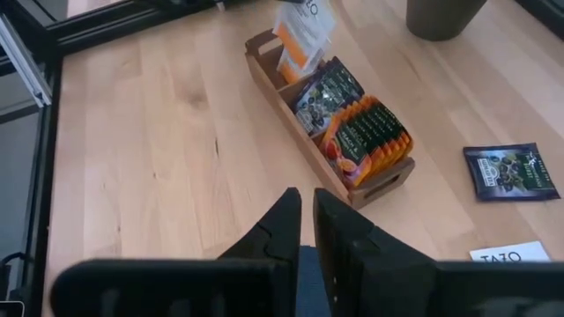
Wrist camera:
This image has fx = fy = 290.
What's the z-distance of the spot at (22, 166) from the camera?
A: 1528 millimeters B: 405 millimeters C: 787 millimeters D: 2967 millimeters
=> B
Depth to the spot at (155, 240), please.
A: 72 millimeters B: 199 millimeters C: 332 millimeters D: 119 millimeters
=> C
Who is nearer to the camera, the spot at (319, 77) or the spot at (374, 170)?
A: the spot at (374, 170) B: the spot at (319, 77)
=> A
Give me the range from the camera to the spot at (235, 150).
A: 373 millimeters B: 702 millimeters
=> A
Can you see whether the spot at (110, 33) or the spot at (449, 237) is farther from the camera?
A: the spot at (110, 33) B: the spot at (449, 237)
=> A
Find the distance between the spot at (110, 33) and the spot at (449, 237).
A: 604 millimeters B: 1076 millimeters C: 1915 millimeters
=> A
